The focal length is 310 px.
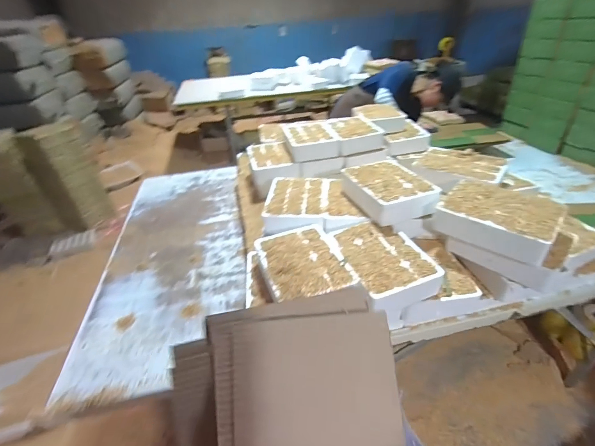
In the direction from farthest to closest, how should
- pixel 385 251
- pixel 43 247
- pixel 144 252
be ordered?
pixel 43 247 → pixel 144 252 → pixel 385 251

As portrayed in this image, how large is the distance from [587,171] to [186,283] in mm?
1872

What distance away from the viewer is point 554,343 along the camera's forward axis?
5.135 feet

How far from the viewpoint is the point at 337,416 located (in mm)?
321

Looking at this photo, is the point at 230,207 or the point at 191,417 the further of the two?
the point at 230,207

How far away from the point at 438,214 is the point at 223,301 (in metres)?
0.656

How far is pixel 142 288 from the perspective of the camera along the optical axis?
3.243 ft

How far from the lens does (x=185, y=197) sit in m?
1.464

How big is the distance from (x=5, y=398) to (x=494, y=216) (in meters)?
1.963

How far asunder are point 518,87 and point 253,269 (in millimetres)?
1793

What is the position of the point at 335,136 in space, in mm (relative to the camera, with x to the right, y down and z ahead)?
(150, -344, 1219)

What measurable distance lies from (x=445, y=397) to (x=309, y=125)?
137.2 centimetres

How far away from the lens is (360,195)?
0.879m

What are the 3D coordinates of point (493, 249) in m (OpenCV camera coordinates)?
(0.469, 0.062, 0.735)

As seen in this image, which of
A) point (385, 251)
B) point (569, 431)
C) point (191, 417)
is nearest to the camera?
point (191, 417)

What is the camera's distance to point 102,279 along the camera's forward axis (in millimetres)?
1025

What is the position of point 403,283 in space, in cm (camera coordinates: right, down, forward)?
(23.0, 13.1, 66.7)

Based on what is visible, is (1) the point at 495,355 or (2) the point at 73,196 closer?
(1) the point at 495,355

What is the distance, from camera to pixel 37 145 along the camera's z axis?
2.213 meters

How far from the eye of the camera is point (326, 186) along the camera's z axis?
1035mm

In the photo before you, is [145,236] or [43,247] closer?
[145,236]

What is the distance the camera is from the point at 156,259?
111.2 centimetres

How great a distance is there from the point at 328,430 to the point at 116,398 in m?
0.596
